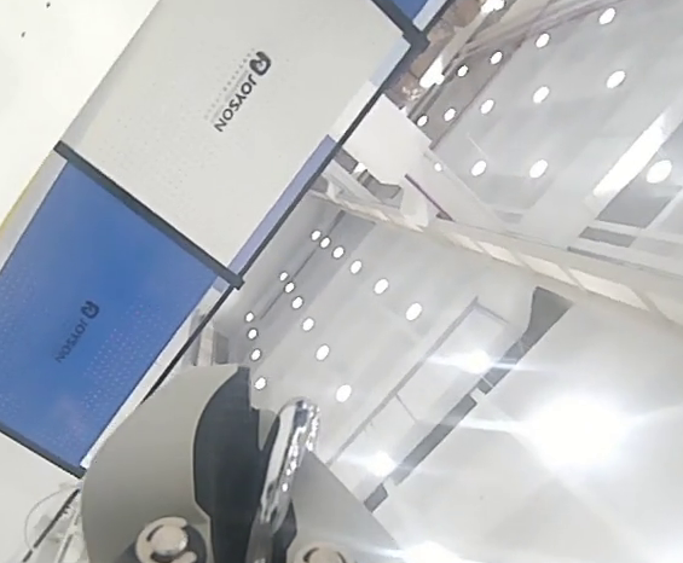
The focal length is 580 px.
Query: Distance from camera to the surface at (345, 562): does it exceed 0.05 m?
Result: Yep
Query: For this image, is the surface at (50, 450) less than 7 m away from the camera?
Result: Yep
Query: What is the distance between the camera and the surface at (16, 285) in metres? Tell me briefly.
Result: The camera sees the surface at (16, 285) at a depth of 2.85 m.
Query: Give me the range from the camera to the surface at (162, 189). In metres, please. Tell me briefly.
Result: From where the picture was taken, the surface at (162, 189) is about 2.90 m away.
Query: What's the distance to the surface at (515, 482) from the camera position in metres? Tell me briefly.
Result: From where the picture was taken, the surface at (515, 482) is about 4.97 m away.
